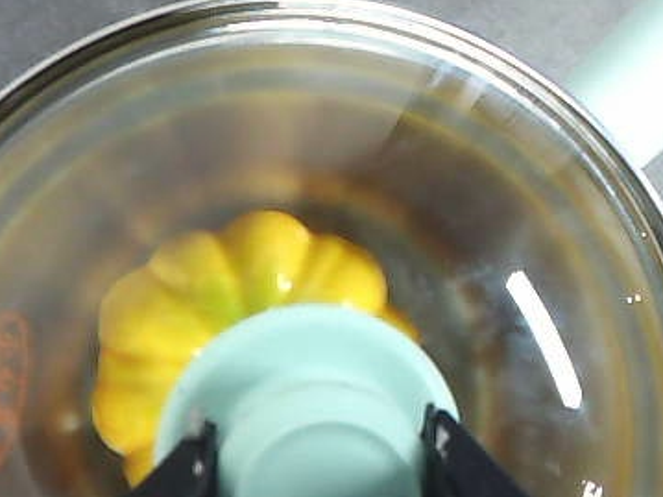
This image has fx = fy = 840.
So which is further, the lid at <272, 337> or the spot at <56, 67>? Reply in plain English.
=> As for the lid at <272, 337> and the spot at <56, 67>, the farther away is the spot at <56, 67>.
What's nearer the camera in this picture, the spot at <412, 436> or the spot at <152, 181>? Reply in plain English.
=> When the spot at <412, 436> and the spot at <152, 181> are compared by distance to the camera, the closer is the spot at <412, 436>.
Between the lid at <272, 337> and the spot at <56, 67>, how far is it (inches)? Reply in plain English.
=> As the crow flies, the spot at <56, 67> to the lid at <272, 337> is 2.9 inches.
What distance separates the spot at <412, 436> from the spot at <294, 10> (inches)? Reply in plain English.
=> The straight-line distance between the spot at <412, 436> and the spot at <294, 10> is 3.5 inches.
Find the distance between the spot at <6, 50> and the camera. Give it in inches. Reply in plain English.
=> Measured from the camera, the spot at <6, 50> is 11.6 inches away.
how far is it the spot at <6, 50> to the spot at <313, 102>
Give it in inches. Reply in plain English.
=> The real-world distance between the spot at <6, 50> and the spot at <313, 102> is approximately 6.9 inches.
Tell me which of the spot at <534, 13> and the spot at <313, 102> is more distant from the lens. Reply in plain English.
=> Checking the spot at <534, 13> against the spot at <313, 102>, the farther from the camera turns out to be the spot at <534, 13>.
